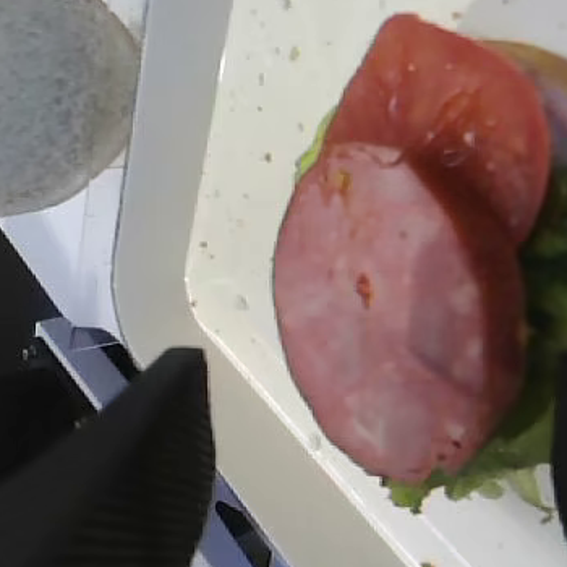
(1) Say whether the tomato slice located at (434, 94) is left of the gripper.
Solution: no
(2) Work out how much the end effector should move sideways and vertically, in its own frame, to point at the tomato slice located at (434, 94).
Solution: right 0.4 inches, up 1.4 inches
